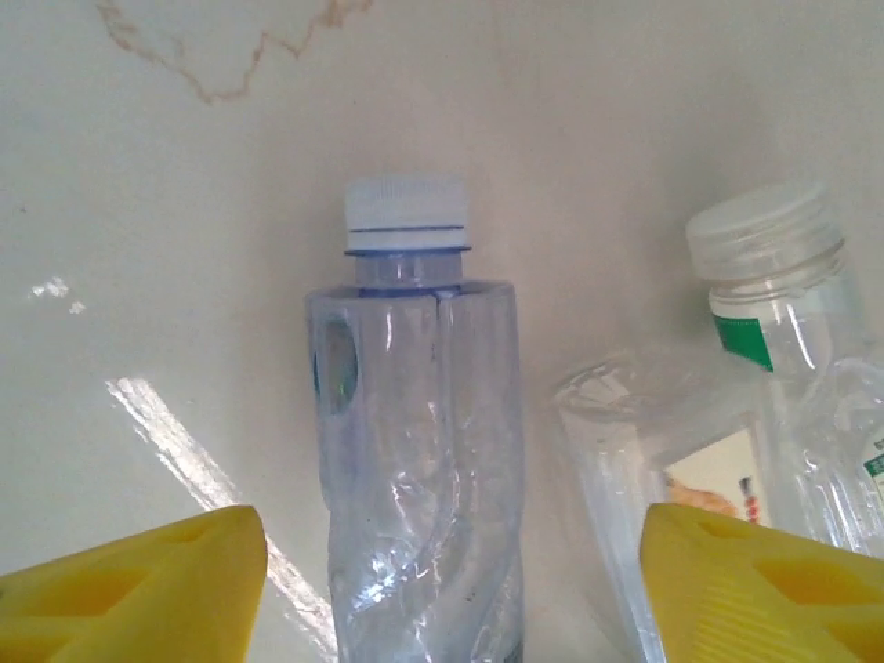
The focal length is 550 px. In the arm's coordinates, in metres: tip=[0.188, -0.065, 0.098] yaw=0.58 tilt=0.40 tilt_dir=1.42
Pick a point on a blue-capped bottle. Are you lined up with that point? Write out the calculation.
Blue-capped bottle: pixel (412, 341)
Where the gripper would land: (412, 460)
Gap right in the picture ≈ 0.001 m
Gap up in the picture ≈ 0.028 m
Picture right, in the arm's axes = (cos(yaw), sin(yaw)) = (cos(0.58), sin(0.58)) = (0.836, 0.548)
Picture up, in the arm's axes = (-sin(yaw), cos(yaw)) = (-0.548, 0.836)
Move = gap right * picture right + gap up * picture up = 0.001 * (0.836, 0.548) + 0.028 * (-0.548, 0.836) = (-0.015, 0.024) m
New position = tip + move = (0.188, -0.065) + (-0.015, 0.024) = (0.173, -0.041) m
Distance to move = sqrt((-0.015)^2 + 0.024^2) = 0.028 m
Lined up (within 0.02 m)? 0.028 >= 0.02, so no
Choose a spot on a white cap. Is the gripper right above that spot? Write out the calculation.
White cap: pixel (771, 228)
Where the gripper would land: (412, 460)
Gap right in the picture ≈ 0.105 m
Gap up in the picture ≈ 0.052 m
Picture right, in the arm's axes = (cos(yaw), sin(yaw)) = (cos(0.58), sin(0.58)) = (0.836, 0.548)
Picture up, in the arm's axes = (-sin(yaw), cos(yaw)) = (-0.548, 0.836)
Move = gap right * picture right + gap up * picture up = 0.105 * (0.836, 0.548) + 0.052 * (-0.548, 0.836) = (0.059, 0.101) m
New position = tip + move = (0.188, -0.065) + (0.059, 0.101) = (0.247, 0.036) m
Distance to move = sqrt(0.059^2 + 0.101^2) = 0.117 m
Lined up (within 0.02 m)? 0.117 >= 0.02, so no
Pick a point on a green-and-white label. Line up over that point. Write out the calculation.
Green-and-white label: pixel (741, 334)
Where the gripper would land: (412, 460)
Gap right in the picture ≈ 0.100 m
Gap up in the picture ≈ 0.022 m
Picture right, in the arm's axes = (cos(yaw), sin(yaw)) = (cos(0.58), sin(0.58)) = (0.836, 0.548)
Picture up, in the arm's axes = (-sin(yaw), cos(yaw)) = (-0.548, 0.836)
Move = gap right * picture right + gap up * picture up = 0.100 * (0.836, 0.548) + 0.022 * (-0.548, 0.836) = (0.072, 0.073) m
New position = tip + move = (0.188, -0.065) + (0.072, 0.073) = (0.260, 0.008) m
Distance to move = sqrt(0.072^2 + 0.073^2) = 0.103 m
Lined up before the move (within 0.02 m)? 0.103 >= 0.02, so no
